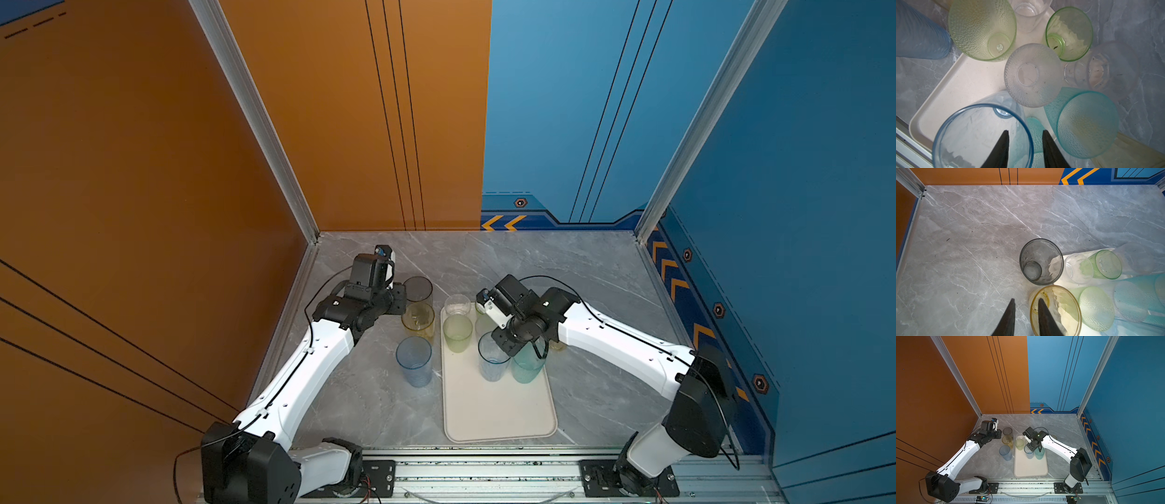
can u tell if the light-blue tumbler @ (961, 138) is left or right of gripper
[A] left
[B] right
Answer: A
How far ahead, along the approach direction, is the tray @ (961, 81) from the gripper fingers?
[A] 126.2 centimetres
[B] 12.3 centimetres
[C] 58.1 centimetres
[D] 26.7 centimetres
Answer: B
The tray @ (961, 81) on the left side of the tool?
[A] No
[B] Yes
Answer: B
I need the approach-axis distance from the fingertips to the light-blue tumbler @ (961, 138). Report lengths in cm.
Answer: 0.7 centimetres.
How far above or below the gripper's pointing line does the light-blue tumbler @ (961, 138) sit in the in-hand camera in cm?
Answer: Down 1.4 centimetres.
